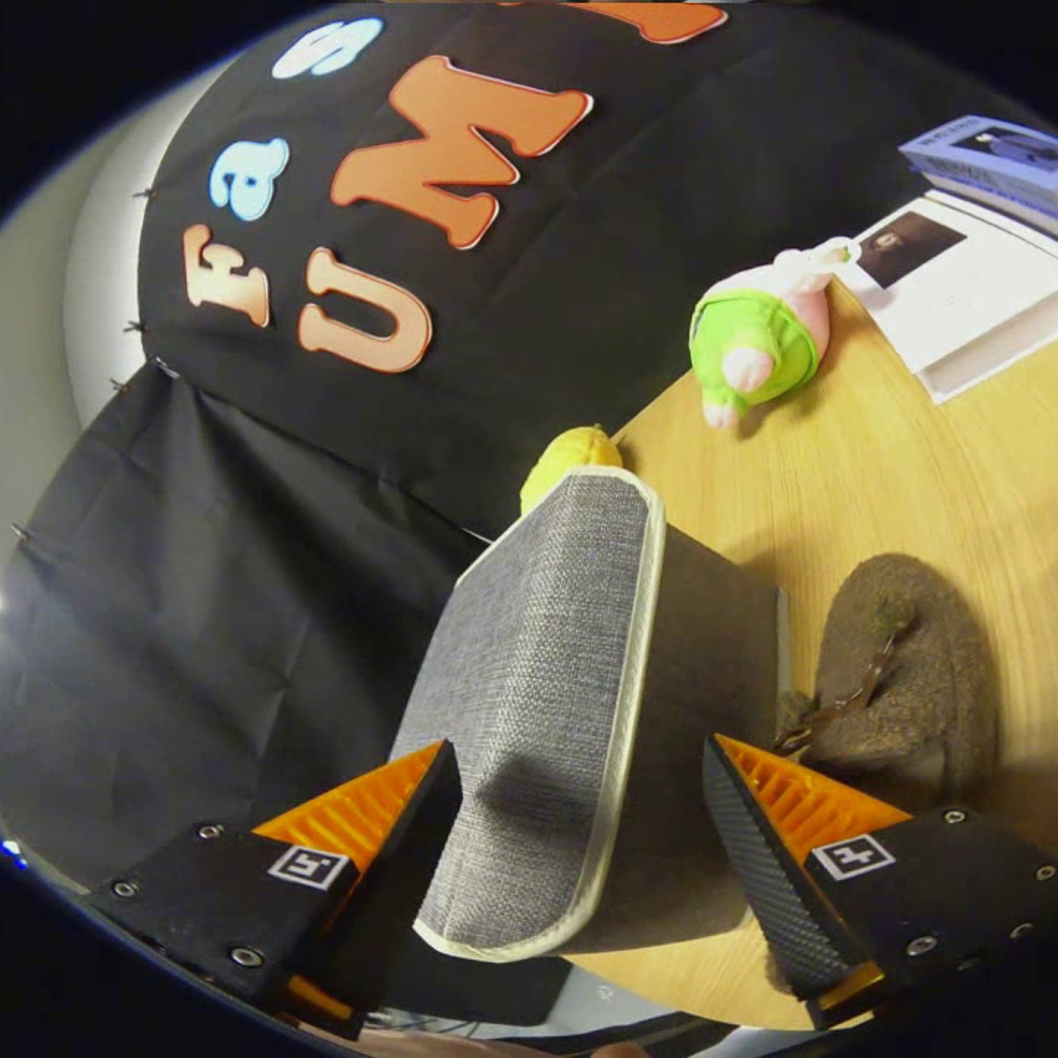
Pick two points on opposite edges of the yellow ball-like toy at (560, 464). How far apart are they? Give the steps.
Actual size ≈ 12.3 cm
Edges: (525, 482), (611, 440)
Size in the image = √((611 − 525)² + (482 − 440)²) = 96 px
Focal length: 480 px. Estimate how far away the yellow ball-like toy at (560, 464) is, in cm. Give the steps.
Distance from the camera = focal length × actual size / size in the image = 480 × 12.3 / 96 = 61.5 cm
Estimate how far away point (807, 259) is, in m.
0.263
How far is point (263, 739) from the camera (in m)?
0.809
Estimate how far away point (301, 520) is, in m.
0.996
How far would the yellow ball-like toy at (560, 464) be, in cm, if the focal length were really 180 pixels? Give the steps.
Distance from the camera = focal length × actual size / size in the image = 180 × 12.3 / 96 = 23.1 cm
